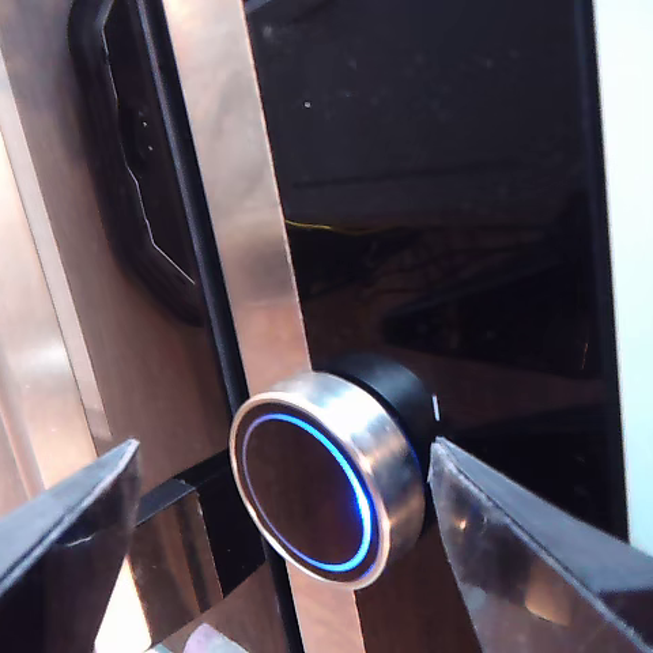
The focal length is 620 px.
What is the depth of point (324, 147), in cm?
12.6
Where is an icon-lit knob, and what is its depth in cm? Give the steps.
Position in the image: (325, 459)
Edge pixels: (316, 371), (370, 583)
Apparent size = √((370 - 316)² + (583 - 371)²) = 219 px
True size ≈ 4.8 cm
Depth = focal length × true size / apparent size = 620 × 4.8 / 219 = 13.6 cm
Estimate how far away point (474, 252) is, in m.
0.112
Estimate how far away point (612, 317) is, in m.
0.101
